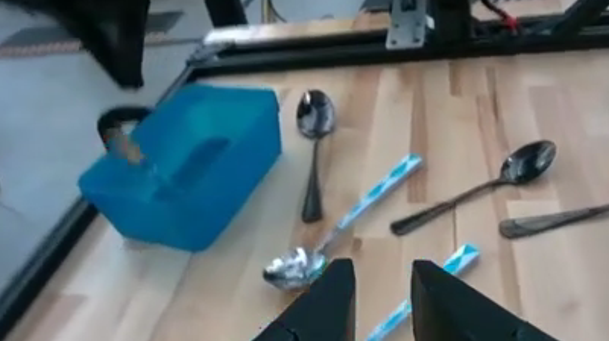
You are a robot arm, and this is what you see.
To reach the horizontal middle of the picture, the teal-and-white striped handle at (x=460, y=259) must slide left.
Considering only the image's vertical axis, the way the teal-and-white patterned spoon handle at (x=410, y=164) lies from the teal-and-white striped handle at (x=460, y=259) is up.
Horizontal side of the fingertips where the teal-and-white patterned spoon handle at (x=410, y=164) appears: right
